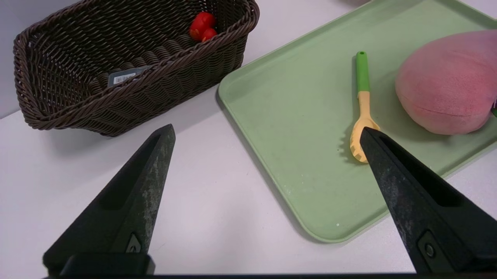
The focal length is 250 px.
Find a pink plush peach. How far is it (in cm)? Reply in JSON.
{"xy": [445, 82], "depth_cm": 23.4}
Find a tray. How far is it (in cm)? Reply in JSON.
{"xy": [289, 95], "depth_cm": 34.8}
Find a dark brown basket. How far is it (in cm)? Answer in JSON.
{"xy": [102, 37], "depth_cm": 38.7}
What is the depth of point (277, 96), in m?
0.351
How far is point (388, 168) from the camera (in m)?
0.098
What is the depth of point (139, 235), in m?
0.081
